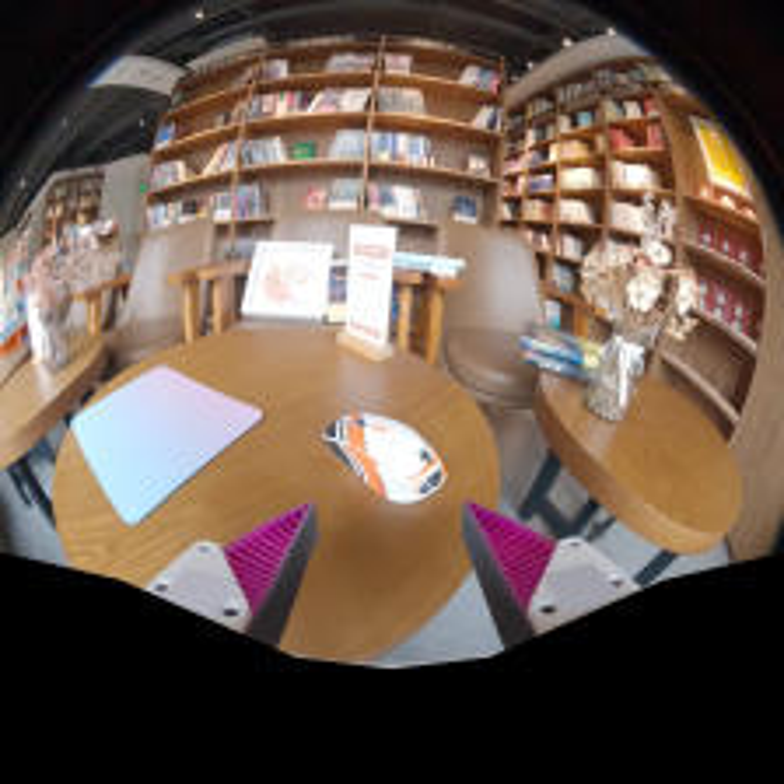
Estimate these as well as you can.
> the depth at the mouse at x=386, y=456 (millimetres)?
Approx. 256 millimetres.
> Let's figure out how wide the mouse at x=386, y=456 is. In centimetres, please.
Approx. 6.3 centimetres.
